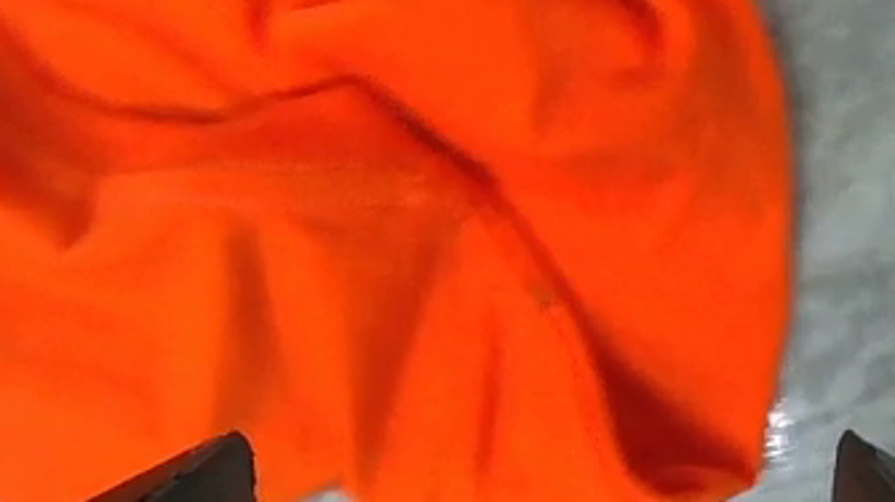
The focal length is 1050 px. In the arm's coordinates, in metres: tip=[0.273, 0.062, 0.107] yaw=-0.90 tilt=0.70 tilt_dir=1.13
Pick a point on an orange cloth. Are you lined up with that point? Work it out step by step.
Orange cloth: pixel (313, 116)
Where the gripper would land if lowered vertically: (701, 320)
Offset right in the image ≈ -0.085 m
Offset up in the image ≈ 0.044 m
Image right, in the arm's axes = (cos(yaw), sin(yaw)) = (cos(-0.90), sin(-0.90)) = (0.622, -0.783)
Image up, in the arm's axes = (-sin(yaw), cos(yaw)) = (0.783, 0.622)
Move = offset right × image right + offset up × image up = -0.085 × (0.622, -0.783) + 0.044 × (0.783, 0.622) = (-0.018, 0.094) m
Target = tip + move = (0.273, 0.062) + (-0.018, 0.094) = (0.255, 0.156) m
Length of the move = √((-0.018)² + 0.094²) = 0.096 m
Lined up (within 0.02 m)? 0.096 ≥ 0.02, so no
